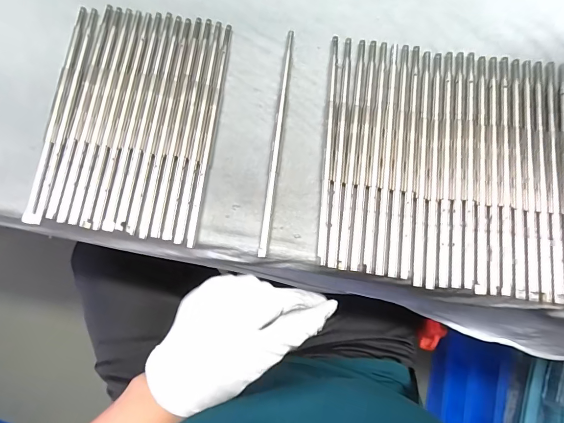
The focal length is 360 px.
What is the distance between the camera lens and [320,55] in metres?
0.336

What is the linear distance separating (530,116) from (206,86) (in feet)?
0.945

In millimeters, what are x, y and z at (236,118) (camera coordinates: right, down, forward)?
(-42, -85, 324)

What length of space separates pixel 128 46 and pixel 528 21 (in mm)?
376

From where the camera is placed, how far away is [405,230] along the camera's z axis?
0.295m

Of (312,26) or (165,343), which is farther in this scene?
(312,26)

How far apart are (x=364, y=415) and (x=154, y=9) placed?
38.2cm

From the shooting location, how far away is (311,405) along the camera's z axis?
8.70 inches

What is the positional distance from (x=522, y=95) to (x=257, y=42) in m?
0.244

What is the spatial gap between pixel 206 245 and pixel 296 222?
7.8 centimetres

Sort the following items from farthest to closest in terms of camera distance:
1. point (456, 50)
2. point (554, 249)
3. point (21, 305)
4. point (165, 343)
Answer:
point (21, 305) → point (456, 50) → point (554, 249) → point (165, 343)

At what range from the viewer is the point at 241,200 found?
12.17 inches

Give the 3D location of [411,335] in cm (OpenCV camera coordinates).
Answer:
(16.8, 16.1, 46.9)

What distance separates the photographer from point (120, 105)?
32.0 cm

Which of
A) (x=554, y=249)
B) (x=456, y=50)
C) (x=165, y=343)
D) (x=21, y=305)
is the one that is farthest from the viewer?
(x=21, y=305)

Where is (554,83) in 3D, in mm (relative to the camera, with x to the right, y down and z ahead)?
(242, -114, 324)

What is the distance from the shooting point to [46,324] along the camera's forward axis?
1.360 meters

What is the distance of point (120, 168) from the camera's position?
30.7 centimetres

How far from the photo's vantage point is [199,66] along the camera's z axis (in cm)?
32.9

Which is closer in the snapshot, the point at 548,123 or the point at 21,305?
the point at 548,123

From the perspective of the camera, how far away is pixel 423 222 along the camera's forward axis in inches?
11.74

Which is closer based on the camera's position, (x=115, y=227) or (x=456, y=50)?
(x=115, y=227)
